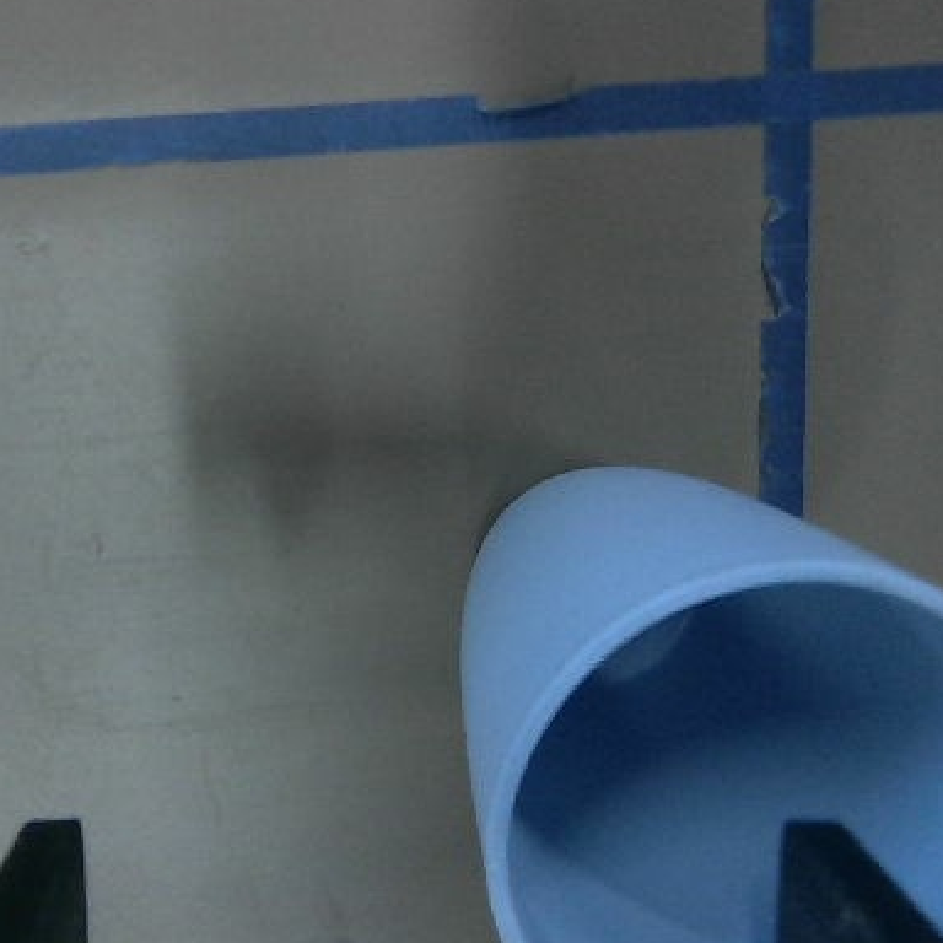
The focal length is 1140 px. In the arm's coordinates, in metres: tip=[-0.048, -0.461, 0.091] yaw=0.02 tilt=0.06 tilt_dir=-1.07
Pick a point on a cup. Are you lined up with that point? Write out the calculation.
Cup: at (698, 674)
Going straight down, the gripper lands at: (381, 622)
Error right in the picture ≈ 0.069 m
Error up in the picture ≈ -0.009 m
Picture right, in the arm's axes = (cos(yaw), sin(yaw)) = (cos(0.02), sin(0.02)) = (1.000, 0.020)
Picture up, in the arm's axes = (-sin(yaw), cos(yaw)) = (-0.020, 1.000)
Move = error right · picture right + error up · picture up = 0.069 · (1.000, 0.020) + (-0.009) · (-0.020, 1.000) = (0.069, -0.008) m
Target = tip + move = (-0.048, -0.461) + (0.069, -0.008) = (0.021, -0.469) m
Distance to move = √(0.069² + (-0.008)²) = 0.069 m
Lined up (within 0.02 m)? 0.069 ≥ 0.02, so no
